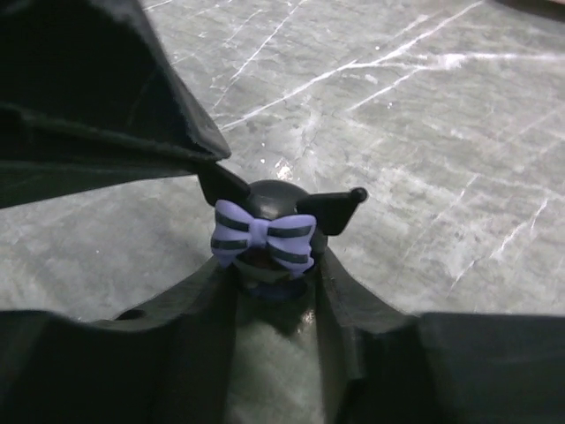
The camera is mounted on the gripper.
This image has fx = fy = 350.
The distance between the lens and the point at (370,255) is 0.155 m.
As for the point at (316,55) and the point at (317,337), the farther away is the point at (316,55).
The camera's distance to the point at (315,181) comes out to 0.174 m.
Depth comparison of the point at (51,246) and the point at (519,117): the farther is the point at (519,117).
